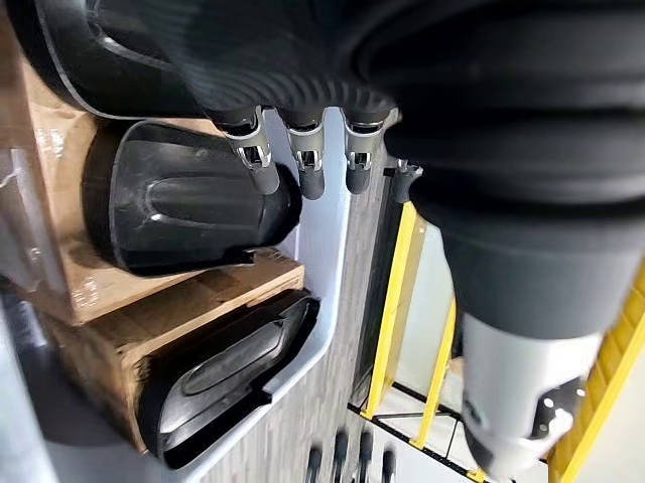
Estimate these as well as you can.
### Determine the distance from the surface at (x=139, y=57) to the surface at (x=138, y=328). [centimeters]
27.8 cm

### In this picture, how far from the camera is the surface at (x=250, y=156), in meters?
0.140 m

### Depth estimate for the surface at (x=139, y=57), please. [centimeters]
27.8 cm

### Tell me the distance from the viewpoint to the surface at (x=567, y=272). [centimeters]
6.0 cm

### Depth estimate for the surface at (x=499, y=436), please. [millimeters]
91 mm

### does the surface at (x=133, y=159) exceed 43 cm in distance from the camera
No

